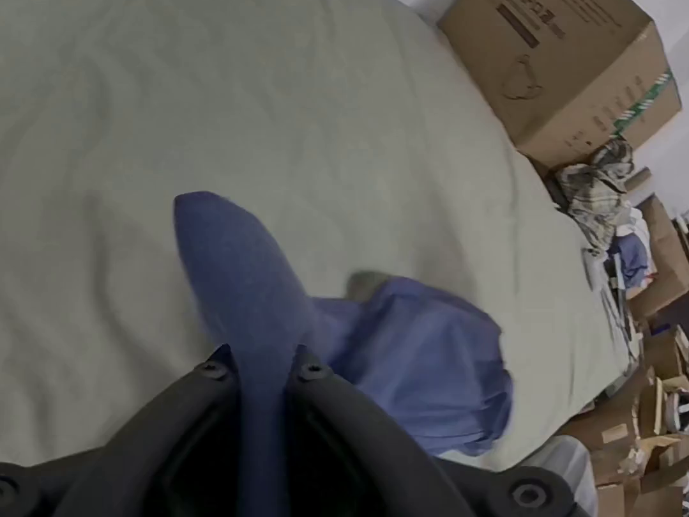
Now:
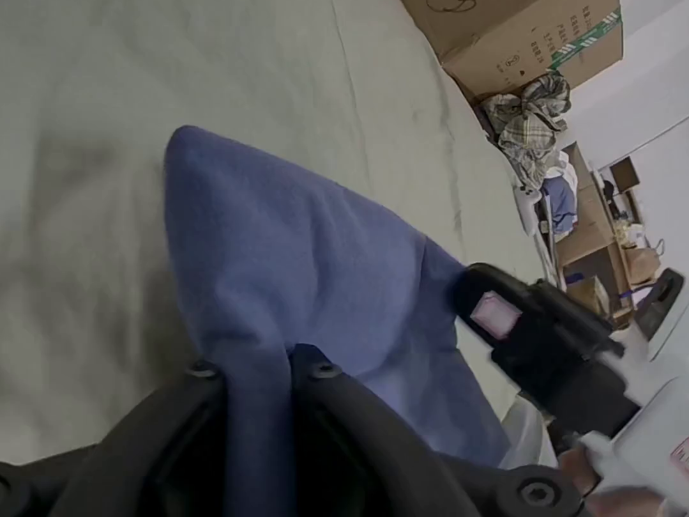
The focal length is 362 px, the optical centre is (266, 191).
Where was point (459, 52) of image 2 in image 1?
[531, 134]
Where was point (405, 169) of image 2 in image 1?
[474, 253]
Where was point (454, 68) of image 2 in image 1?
[528, 148]
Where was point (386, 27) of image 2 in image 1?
[466, 130]
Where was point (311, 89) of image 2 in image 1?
[410, 206]
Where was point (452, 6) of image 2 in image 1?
[523, 93]
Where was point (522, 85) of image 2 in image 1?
[590, 153]
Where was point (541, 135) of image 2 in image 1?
[607, 199]
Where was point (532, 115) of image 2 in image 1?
[599, 182]
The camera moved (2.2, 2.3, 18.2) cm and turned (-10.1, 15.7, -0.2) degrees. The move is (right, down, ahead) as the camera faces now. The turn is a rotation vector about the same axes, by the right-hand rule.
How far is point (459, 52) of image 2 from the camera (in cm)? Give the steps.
Same point in image 1: (531, 134)
Lens distortion: too large to triangulate
Depth ≈ 68.3 cm
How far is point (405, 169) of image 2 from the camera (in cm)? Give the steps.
Same point in image 1: (474, 253)
Lens distortion: too large to triangulate
Depth ≈ 34.1 cm
